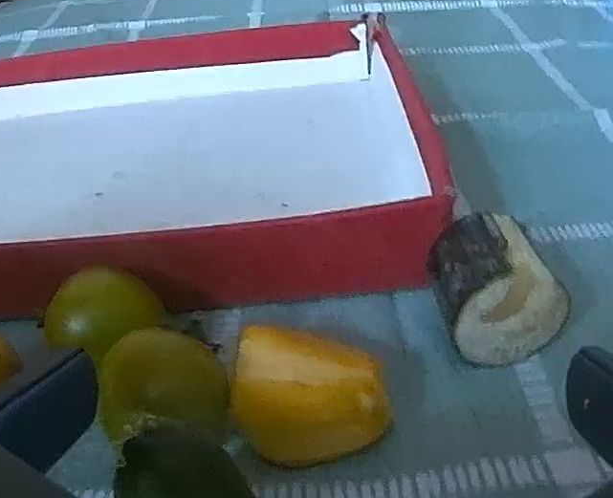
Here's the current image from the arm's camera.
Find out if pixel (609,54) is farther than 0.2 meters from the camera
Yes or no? Yes.
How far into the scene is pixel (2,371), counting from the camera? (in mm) 180 millimeters.
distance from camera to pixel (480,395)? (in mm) 191 millimeters.
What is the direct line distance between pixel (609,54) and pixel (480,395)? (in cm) 31.1 centimeters.
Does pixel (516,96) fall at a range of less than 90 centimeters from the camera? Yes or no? Yes.
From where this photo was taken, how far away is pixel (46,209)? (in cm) 28.8 centimeters.
